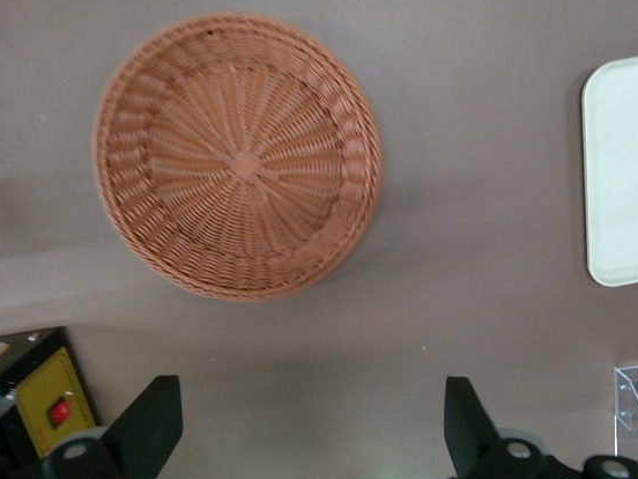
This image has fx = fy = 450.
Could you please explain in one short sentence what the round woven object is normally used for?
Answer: It is normally used for holding or serving things such as bread or fruit.
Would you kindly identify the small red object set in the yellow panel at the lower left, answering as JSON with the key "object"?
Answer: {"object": "red switch"}
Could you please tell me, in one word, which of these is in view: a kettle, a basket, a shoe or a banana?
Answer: Basket
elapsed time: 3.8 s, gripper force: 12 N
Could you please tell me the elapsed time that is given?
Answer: 3.8 seconds
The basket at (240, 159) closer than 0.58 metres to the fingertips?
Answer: yes
